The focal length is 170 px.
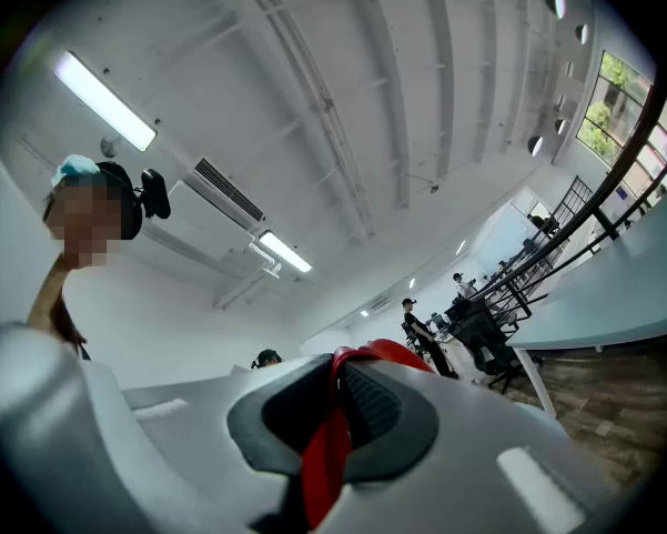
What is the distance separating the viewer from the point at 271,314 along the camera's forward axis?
400.8cm

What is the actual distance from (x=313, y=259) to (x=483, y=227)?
7158 mm

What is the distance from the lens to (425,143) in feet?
9.933

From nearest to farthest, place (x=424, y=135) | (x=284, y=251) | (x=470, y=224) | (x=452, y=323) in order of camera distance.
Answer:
1. (x=452, y=323)
2. (x=284, y=251)
3. (x=424, y=135)
4. (x=470, y=224)

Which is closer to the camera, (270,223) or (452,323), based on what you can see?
(452,323)

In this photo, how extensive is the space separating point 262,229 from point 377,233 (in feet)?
9.636

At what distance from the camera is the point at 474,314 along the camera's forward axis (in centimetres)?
137.9

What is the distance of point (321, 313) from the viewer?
4.088 metres

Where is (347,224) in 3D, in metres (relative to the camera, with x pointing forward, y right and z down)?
(3.784, 0.329, -0.967)

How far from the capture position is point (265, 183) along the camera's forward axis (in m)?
2.255

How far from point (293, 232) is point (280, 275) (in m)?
0.920

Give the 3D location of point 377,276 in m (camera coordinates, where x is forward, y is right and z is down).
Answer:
(3.956, 1.065, 0.239)

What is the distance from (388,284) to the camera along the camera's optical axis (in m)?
3.796

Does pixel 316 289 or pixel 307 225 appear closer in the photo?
pixel 307 225

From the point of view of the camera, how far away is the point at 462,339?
59.75 inches

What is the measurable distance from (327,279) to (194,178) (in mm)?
3557

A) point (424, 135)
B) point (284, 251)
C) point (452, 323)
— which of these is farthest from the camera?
point (424, 135)

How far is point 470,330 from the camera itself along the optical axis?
56.57 inches

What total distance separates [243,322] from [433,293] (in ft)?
23.556

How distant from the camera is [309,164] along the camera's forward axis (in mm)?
2374

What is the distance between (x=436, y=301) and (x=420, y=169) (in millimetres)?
5402

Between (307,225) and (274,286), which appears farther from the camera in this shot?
(274,286)

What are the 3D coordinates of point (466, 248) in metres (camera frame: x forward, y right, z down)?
(6.354, 5.944, -0.869)
